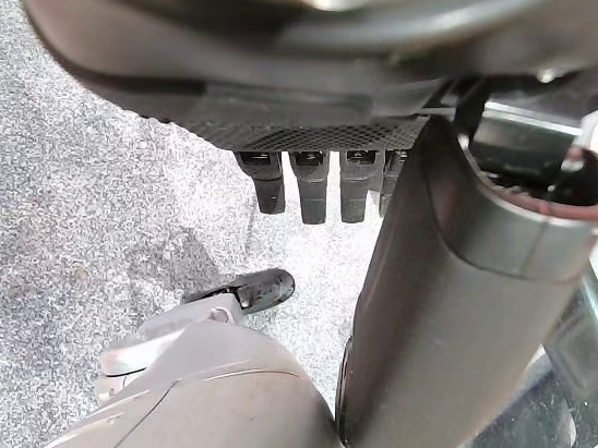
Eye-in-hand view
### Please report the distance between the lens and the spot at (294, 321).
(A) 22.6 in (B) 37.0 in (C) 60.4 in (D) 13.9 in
(A)

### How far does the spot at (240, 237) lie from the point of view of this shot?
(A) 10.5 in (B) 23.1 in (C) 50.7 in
(B)

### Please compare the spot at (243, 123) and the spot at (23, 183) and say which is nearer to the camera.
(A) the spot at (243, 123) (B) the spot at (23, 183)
(A)

